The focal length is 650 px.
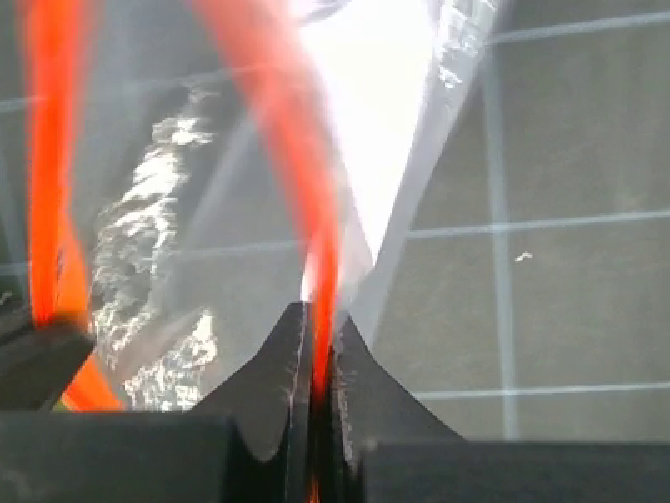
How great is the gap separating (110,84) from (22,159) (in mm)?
79

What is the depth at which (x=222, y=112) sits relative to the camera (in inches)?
15.68

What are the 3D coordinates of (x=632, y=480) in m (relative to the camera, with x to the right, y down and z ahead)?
(0.015, 0.012, 0.033)

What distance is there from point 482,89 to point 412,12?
58 mm

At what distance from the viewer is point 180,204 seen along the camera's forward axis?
419mm

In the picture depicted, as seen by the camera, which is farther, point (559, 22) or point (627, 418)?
point (627, 418)

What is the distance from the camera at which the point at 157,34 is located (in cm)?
39.2

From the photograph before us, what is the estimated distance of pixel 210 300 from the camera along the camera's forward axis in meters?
0.432

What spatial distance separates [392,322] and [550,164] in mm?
136

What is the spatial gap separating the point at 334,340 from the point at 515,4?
0.298 metres

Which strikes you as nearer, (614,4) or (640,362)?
(614,4)

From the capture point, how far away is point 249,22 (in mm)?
379

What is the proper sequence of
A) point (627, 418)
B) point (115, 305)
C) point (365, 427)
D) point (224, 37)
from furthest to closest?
point (115, 305) > point (627, 418) > point (224, 37) > point (365, 427)

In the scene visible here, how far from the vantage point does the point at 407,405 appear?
0.291 feet

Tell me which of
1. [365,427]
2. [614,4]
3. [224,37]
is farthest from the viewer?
[224,37]

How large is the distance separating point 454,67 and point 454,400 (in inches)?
8.25

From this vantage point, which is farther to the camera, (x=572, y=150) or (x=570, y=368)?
(x=570, y=368)

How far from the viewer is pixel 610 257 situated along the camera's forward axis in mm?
386

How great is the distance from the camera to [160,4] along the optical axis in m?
0.386

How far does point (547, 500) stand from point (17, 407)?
14.7 centimetres

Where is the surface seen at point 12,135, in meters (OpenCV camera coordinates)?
(-0.209, -0.075, 0.417)

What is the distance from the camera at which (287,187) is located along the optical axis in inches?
15.93

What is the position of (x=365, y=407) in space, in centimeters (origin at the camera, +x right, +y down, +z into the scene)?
(0.4, 2.1, 8.8)
